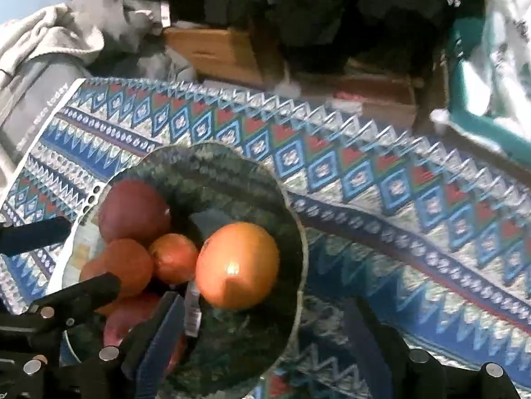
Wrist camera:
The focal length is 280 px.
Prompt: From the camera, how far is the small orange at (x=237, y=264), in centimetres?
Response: 19.1 centimetres, roughly.

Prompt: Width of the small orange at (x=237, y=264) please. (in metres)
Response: Somewhere near 0.059 metres.

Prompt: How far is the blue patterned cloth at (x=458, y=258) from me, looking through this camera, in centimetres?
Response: I'd say 19.7 centimetres.

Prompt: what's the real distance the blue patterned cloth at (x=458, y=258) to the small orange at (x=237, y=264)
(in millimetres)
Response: Best guess: 183 millimetres.

